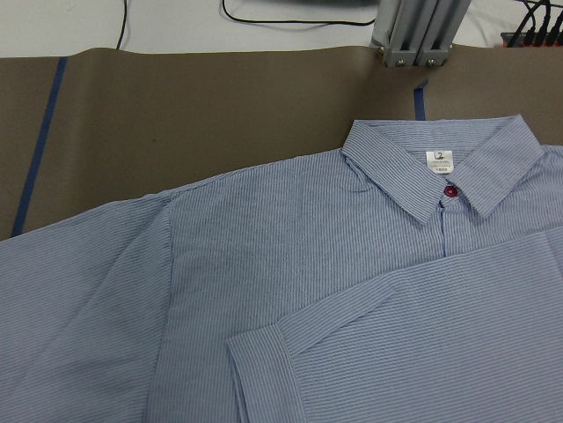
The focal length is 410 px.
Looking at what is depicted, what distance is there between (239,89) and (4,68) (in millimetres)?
275

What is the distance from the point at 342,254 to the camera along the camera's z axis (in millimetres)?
365

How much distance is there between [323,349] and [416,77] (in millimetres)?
298

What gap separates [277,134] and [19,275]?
0.901 feet

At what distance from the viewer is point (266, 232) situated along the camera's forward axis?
376mm

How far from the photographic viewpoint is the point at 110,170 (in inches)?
16.00

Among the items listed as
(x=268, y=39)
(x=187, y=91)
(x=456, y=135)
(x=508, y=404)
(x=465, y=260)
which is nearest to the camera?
(x=508, y=404)

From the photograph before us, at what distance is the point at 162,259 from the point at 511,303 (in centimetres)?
30.6

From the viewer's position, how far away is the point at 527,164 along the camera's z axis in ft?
1.294

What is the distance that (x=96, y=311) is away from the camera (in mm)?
352

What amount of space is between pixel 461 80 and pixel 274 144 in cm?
21.5

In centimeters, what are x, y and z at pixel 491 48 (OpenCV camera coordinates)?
(23.2, -17.9, 45.2)

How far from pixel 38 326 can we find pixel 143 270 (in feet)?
0.322

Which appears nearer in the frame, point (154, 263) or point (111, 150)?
point (154, 263)

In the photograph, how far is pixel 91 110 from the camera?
43.4cm

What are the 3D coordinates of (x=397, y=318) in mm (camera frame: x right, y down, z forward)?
(95, 90, 339)

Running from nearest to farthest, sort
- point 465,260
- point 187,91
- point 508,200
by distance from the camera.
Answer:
point 465,260 → point 508,200 → point 187,91

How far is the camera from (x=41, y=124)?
0.431 metres

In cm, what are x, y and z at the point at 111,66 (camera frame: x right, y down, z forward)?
(-19.3, -16.1, 45.7)

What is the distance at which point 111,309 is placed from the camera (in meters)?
0.352

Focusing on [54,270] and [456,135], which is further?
[456,135]

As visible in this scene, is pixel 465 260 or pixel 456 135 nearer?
pixel 465 260

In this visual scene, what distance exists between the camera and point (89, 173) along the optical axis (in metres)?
0.406
